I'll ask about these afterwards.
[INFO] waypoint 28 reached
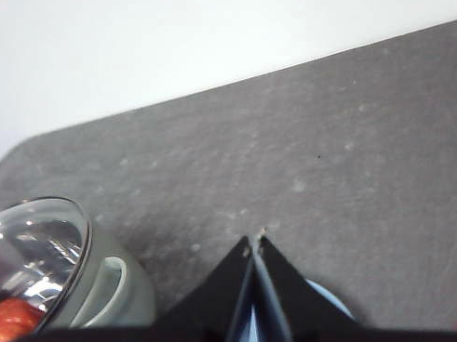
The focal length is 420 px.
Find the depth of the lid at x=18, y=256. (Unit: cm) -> About 47.1 cm
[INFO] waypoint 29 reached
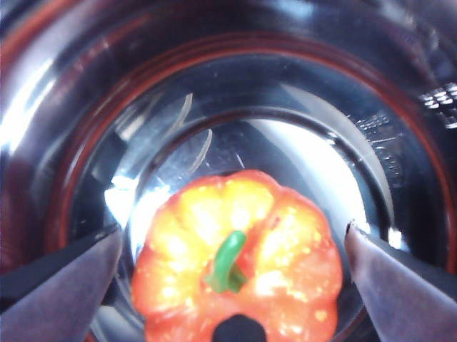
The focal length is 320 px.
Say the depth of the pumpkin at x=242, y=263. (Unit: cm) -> About 10.2 cm
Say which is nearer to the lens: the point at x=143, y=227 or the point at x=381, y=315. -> The point at x=381, y=315
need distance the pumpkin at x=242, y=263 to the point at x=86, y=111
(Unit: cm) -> About 8.8 cm
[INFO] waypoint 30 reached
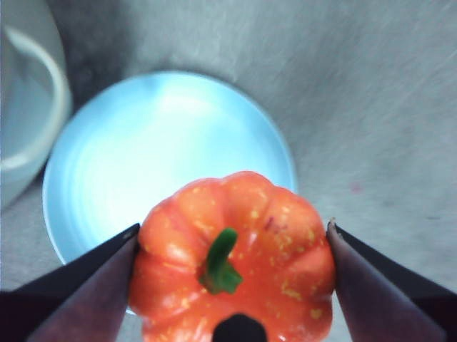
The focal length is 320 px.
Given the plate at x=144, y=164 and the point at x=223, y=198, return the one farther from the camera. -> The plate at x=144, y=164
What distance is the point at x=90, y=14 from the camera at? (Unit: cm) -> About 27.4 cm
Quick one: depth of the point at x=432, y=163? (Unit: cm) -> About 33.0 cm
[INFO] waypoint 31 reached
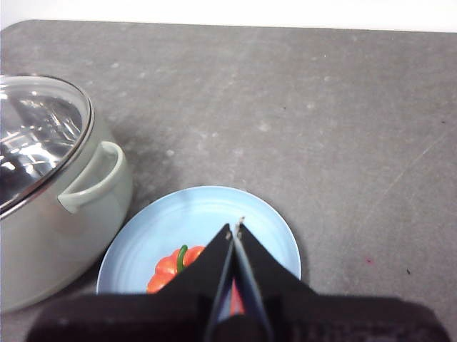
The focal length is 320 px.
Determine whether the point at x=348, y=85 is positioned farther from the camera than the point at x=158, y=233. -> Yes
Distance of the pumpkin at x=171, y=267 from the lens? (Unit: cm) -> About 28.4 cm
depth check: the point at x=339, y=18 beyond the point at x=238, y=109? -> Yes
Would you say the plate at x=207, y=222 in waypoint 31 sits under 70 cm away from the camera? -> Yes
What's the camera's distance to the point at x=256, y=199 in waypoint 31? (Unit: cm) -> About 36.7 cm
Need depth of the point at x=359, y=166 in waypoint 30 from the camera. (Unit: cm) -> About 31.7 cm
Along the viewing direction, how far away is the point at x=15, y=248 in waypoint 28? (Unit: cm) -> About 46.8 cm
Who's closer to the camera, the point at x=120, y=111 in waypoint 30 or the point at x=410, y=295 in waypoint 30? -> The point at x=410, y=295 in waypoint 30
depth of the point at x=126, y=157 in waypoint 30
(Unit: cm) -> About 27.9 cm
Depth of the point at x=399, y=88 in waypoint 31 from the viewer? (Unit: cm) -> About 51.6 cm
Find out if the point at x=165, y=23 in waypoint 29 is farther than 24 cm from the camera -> No
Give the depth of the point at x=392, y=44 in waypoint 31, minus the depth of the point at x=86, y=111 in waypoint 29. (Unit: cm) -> 47.7 cm
